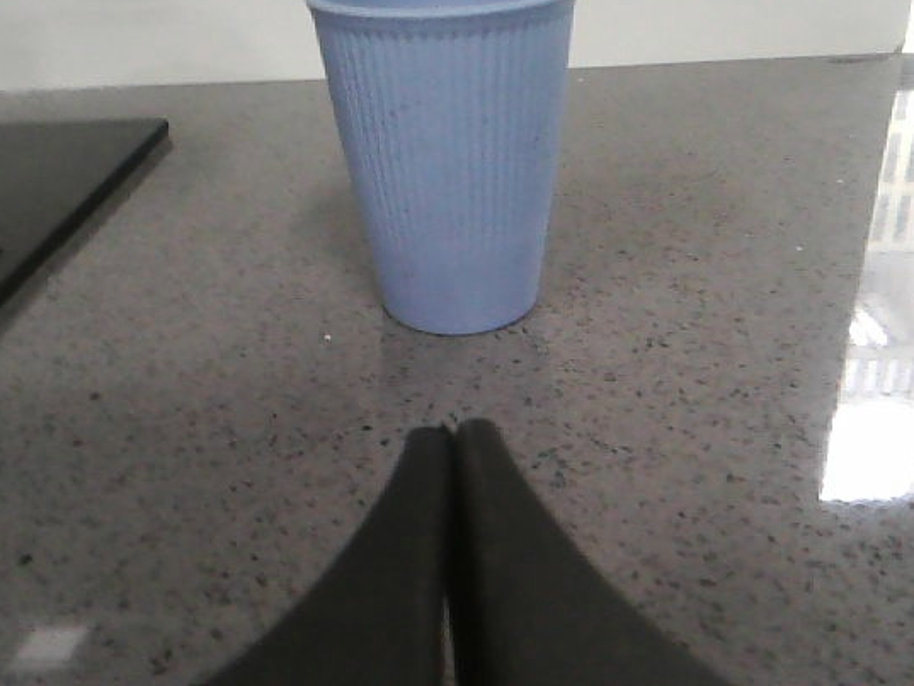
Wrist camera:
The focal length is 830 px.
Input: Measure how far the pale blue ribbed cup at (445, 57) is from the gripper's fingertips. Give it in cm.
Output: The fingertips are 13.4 cm from the pale blue ribbed cup at (445, 57).
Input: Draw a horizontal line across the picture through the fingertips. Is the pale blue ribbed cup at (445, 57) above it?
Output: Yes.
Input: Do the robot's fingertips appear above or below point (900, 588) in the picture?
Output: The robot's fingertips appear above point (900, 588) in the picture.
